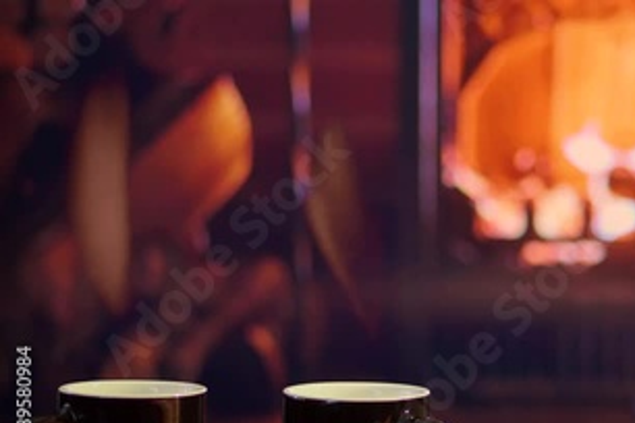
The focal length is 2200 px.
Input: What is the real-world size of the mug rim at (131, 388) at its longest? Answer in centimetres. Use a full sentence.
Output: In real life, the mug rim at (131, 388) is about 8.6 cm long.
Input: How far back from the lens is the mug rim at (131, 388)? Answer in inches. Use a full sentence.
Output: Measured from the camera, the mug rim at (131, 388) is 50.7 in away.
